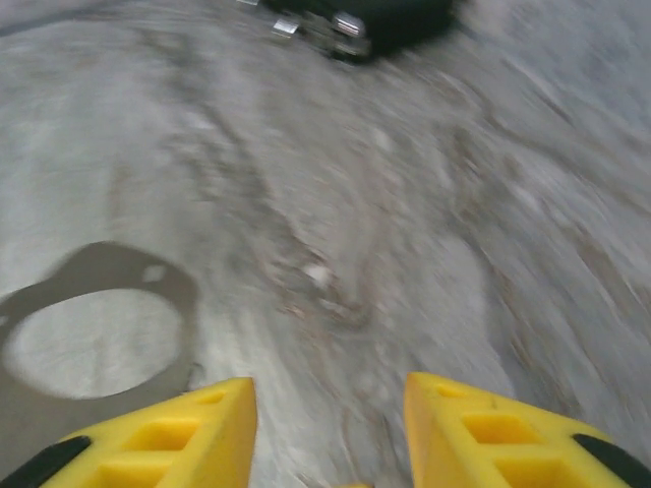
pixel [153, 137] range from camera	408 mm
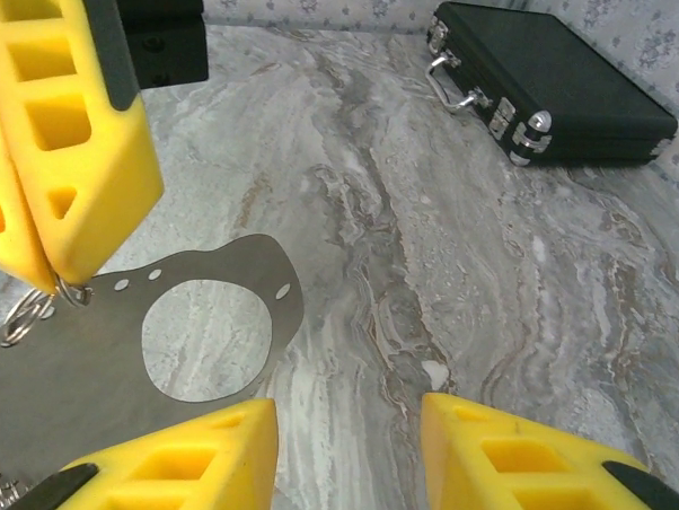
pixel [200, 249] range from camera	333 mm
